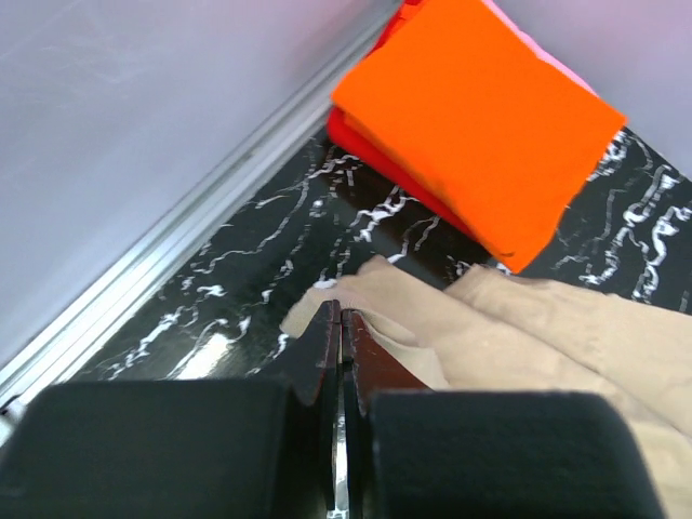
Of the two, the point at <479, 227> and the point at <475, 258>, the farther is the point at <475, 258>.
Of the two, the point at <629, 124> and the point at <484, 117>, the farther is the point at <629, 124>.
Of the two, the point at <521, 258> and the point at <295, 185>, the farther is the point at <295, 185>.
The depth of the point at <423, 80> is 374 millimetres.
